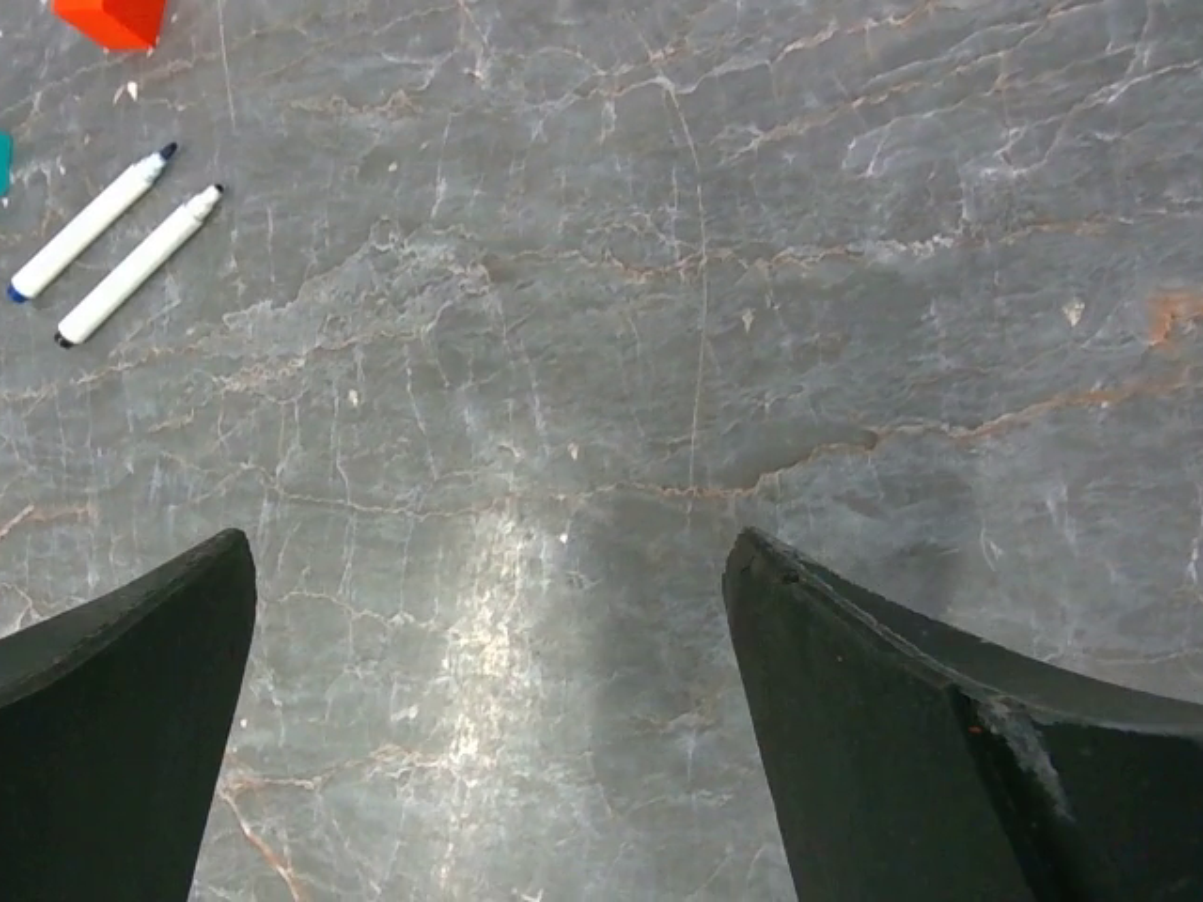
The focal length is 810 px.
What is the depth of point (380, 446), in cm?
24.7
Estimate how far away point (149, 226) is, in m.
0.29
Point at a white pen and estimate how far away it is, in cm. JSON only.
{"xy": [140, 264], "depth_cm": 28.2}
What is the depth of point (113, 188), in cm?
28.9
